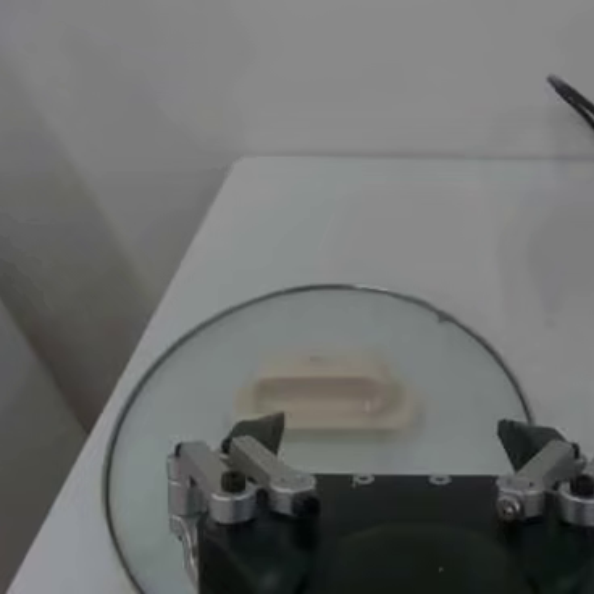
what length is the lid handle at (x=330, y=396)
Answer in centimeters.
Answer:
11.1 centimeters
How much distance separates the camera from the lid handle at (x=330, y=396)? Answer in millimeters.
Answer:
330 millimeters
